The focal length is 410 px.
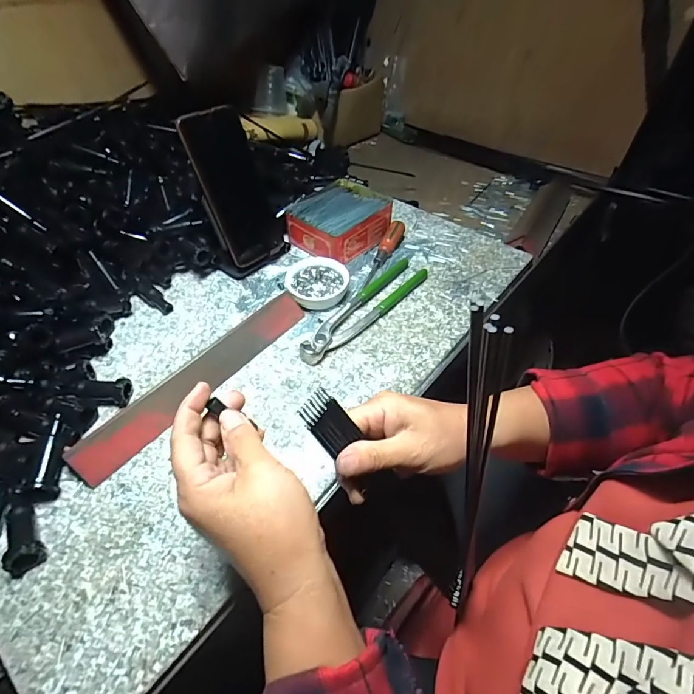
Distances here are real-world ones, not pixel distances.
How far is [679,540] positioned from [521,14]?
0.730m

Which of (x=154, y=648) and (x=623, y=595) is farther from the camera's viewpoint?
(x=154, y=648)

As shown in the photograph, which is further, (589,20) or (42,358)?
(589,20)

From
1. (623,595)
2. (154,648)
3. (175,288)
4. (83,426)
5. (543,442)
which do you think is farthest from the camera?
(175,288)

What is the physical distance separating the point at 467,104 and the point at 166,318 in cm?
74.9

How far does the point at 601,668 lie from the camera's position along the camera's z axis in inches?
7.89

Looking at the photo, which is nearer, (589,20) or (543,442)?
(543,442)

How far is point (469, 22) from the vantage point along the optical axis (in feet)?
1.984

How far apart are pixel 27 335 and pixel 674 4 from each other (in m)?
0.856

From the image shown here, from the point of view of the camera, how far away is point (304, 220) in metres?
0.538

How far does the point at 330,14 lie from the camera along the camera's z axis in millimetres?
763

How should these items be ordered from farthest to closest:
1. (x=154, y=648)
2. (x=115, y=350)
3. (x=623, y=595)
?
(x=115, y=350)
(x=154, y=648)
(x=623, y=595)

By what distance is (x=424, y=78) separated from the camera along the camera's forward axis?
2.509 ft

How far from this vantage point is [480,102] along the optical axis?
2.769 feet

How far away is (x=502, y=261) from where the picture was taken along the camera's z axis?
1.797 feet

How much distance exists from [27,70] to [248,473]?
0.742 m

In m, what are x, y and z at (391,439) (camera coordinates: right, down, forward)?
(0.032, 0.067, 0.297)

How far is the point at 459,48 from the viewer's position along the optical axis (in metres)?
0.674

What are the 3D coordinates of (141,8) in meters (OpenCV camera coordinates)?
(-0.257, -0.423, 0.515)

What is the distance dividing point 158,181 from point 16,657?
0.499 metres

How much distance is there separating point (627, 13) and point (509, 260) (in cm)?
57.9

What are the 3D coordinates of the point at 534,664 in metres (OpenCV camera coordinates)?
(0.103, 0.175, 0.227)

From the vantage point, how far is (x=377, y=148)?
86.3 cm
